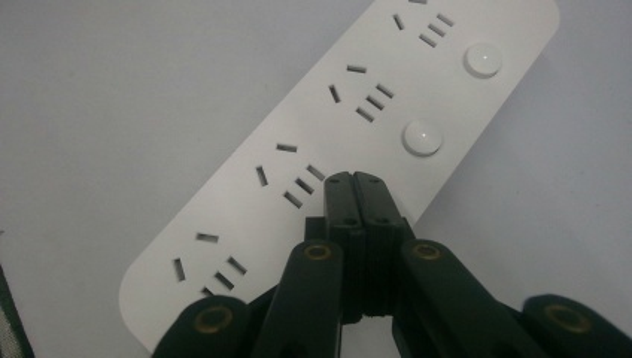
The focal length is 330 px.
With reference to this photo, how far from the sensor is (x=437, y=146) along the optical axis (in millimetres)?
119

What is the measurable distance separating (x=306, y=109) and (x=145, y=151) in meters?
0.082

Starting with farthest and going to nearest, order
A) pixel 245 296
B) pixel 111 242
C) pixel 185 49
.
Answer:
pixel 185 49, pixel 111 242, pixel 245 296

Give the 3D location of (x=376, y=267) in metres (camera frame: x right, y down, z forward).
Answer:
(0.014, 0.020, 0.074)

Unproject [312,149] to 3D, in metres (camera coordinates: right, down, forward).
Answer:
(-0.001, -0.011, 0.121)

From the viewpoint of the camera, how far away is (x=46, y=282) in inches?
5.41

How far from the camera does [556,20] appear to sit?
135 millimetres

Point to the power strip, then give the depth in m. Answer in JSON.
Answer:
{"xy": [246, 217], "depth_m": 0.115}

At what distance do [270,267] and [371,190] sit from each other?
0.155 feet

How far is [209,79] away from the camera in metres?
0.161

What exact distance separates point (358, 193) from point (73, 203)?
5.28 inches

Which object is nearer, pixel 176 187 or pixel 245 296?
pixel 245 296

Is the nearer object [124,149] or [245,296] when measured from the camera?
[245,296]

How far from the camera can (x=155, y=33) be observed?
0.549 feet

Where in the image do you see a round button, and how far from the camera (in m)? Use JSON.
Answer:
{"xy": [424, 137], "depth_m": 0.120}

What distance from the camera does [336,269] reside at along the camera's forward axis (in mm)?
64

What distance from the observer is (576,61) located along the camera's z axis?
16.6 cm

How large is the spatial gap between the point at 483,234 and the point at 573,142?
2.61 inches

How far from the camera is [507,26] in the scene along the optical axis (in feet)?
0.440
